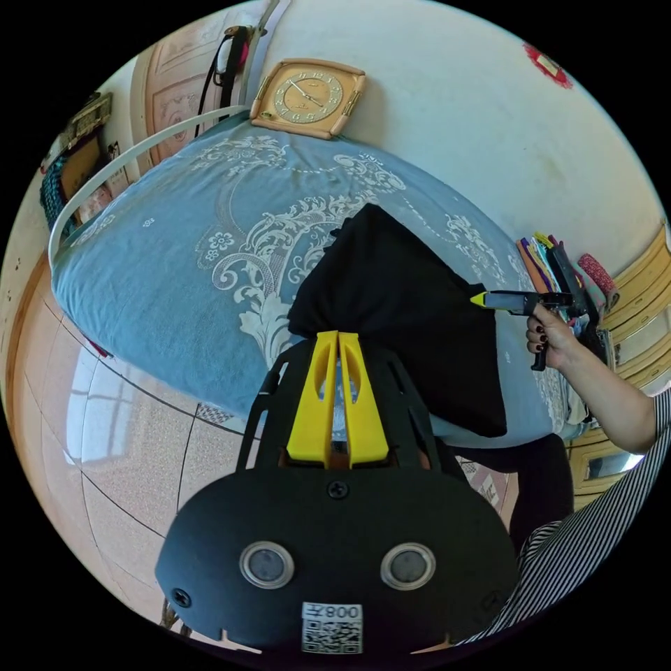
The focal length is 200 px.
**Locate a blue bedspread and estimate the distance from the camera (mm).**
(174, 279), 266 mm

